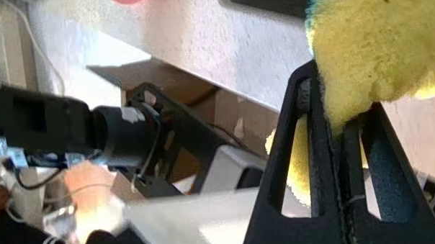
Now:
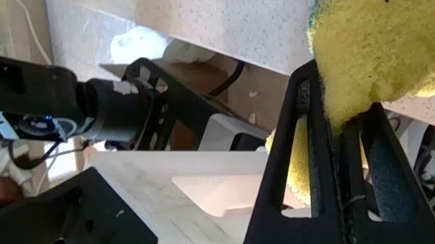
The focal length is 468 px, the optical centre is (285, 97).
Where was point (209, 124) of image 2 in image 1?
[217, 156]
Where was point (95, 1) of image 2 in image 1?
[100, 25]
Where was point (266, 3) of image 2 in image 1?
[280, 52]
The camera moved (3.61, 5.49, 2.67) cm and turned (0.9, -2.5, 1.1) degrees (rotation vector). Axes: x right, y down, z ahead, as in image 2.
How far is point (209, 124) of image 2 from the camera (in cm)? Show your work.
Same point in image 1: (217, 156)
Lens distortion: small
Without the rotation = (217, 156) rotated by (-0.9, 2.5, -1.1) degrees = (239, 164)
Shift in y = 164 - 124 = 40 px
Pixels from centre = 164 - 97 = 67 px
Depth = (focal length * move down - pixels from centre * move ahead) / shift = (468 * 5.49 - 67 * 2.67) / 40 = (2569.32 - 178.89) / 40 = 2390.43 / 40 = 59.8 cm
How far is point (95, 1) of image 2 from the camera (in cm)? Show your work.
Same point in image 1: (100, 25)
Lens distortion: small
Without the rotation = (100, 25) rotated by (-0.9, 2.5, -1.1) degrees = (122, 37)
Shift in y = 37 - 1 = 36 px
Pixels from centre = 37 - 97 = -60 px
Depth = (focal length * move down - pixels from centre * move ahead) / shift = (468 * 5.49 - (-60) * 2.67) / 36 = (2569.32 - (-160.2)) / 36 = 2729.52 / 36 = 75.8 cm
